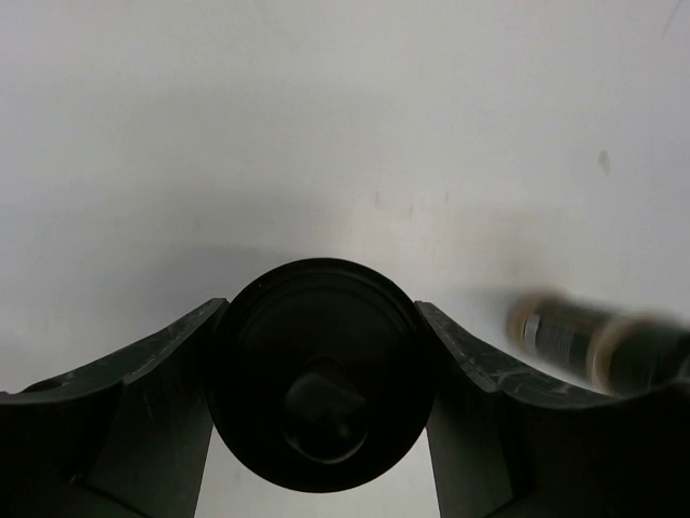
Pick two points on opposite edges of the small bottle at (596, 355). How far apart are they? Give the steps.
Actual size ≈ 2.9 cm
Edges: (590, 383), (606, 310)
Size in the image = sqrt((606 - 590)^2 + (383 - 310)^2) = 75 px
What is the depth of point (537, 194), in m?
0.220
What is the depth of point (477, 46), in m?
0.213
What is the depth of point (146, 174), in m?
0.210
